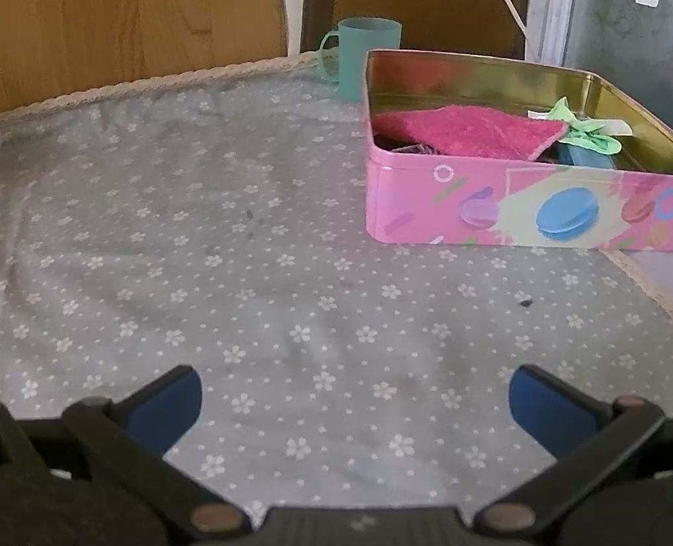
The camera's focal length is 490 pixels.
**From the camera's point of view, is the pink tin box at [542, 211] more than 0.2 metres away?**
Yes.

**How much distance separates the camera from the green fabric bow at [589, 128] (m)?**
0.402 metres.

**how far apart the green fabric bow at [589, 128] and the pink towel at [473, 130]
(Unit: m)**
0.116 metres.

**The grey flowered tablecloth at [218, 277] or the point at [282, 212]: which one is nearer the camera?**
The grey flowered tablecloth at [218, 277].

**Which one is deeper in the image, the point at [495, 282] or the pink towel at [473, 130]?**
The pink towel at [473, 130].

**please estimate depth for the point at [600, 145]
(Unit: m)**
0.393 metres.

